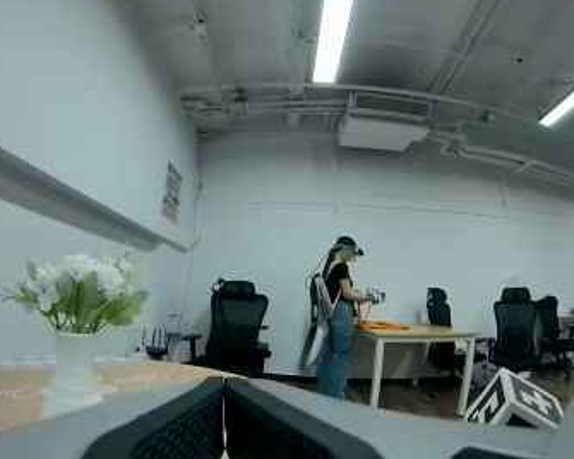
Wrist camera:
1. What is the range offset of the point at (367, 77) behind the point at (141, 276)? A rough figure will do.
About 0.7 m.
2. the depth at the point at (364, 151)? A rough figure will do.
About 3.1 m.
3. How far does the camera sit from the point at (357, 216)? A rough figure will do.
About 3.0 m.
